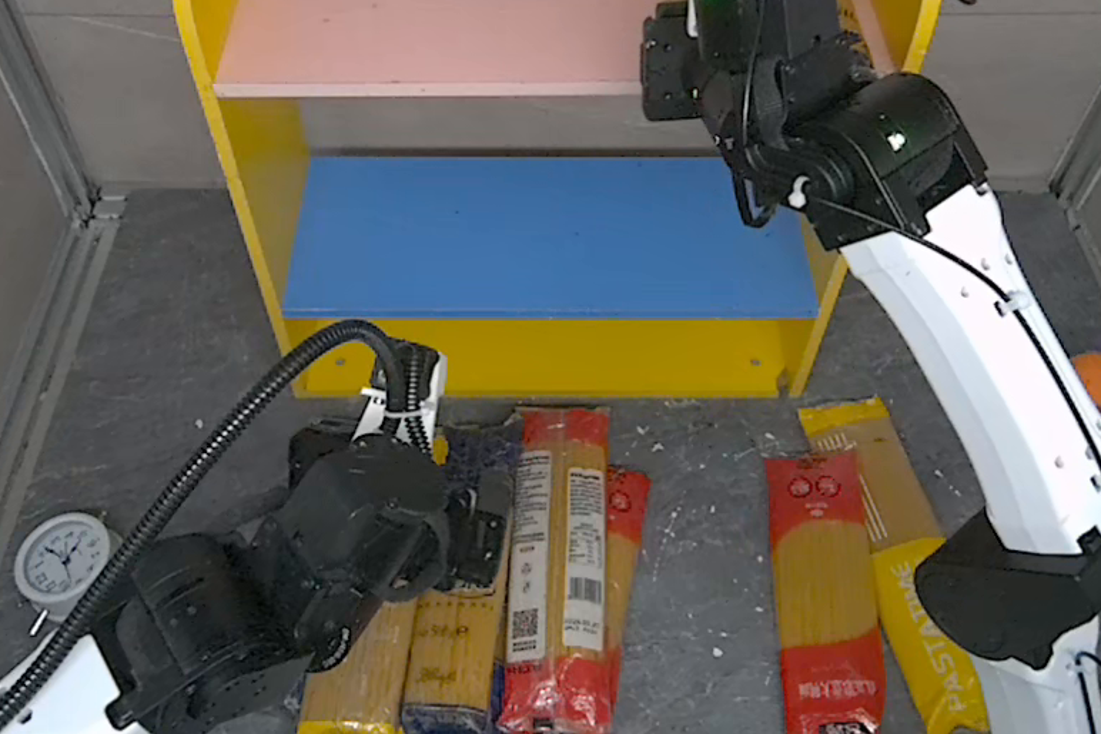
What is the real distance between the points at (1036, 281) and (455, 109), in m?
0.673
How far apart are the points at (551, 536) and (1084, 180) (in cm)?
80.5
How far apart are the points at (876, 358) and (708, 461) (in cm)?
22.1
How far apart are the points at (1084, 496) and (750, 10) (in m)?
0.282
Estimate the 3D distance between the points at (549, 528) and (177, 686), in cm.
48.4
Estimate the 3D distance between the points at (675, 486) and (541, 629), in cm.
21.5
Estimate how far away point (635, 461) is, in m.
1.011
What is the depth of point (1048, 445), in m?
0.494
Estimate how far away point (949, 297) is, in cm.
49.0
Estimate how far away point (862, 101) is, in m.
0.506
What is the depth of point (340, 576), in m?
0.503
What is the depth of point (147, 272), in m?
1.160
